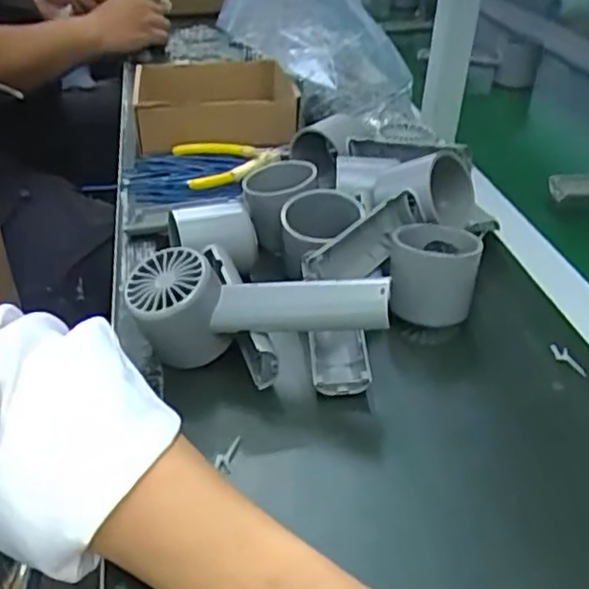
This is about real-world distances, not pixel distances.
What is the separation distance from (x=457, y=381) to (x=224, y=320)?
0.148 metres

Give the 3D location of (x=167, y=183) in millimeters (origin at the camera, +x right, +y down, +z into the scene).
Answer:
(-115, -101, 609)

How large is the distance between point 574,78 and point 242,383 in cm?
70.9

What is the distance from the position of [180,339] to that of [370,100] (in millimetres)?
405

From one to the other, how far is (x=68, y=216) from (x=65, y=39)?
8.70 inches

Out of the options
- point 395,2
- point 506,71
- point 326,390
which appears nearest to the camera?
point 326,390

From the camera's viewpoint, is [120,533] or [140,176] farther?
[140,176]

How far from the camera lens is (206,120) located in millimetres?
666

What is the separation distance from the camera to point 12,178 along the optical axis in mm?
865

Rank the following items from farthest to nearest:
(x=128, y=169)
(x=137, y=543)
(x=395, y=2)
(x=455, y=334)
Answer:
(x=395, y=2)
(x=128, y=169)
(x=455, y=334)
(x=137, y=543)

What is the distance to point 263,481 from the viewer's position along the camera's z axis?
35.0 cm

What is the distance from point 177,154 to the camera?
0.642m

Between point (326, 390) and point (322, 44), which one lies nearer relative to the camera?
point (326, 390)

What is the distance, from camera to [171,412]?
0.325m

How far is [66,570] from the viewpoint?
28.6 cm

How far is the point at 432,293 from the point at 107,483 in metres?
0.243

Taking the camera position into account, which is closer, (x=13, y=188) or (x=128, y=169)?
(x=128, y=169)

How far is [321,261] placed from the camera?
0.417 metres

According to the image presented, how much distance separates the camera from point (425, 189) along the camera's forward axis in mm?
471

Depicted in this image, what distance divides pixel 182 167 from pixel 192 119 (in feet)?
0.204

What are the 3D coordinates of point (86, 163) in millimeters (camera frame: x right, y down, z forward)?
(-352, -223, 1137)

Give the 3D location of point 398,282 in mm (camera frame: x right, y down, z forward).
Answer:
(68, -8, 442)

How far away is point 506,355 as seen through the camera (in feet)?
1.376
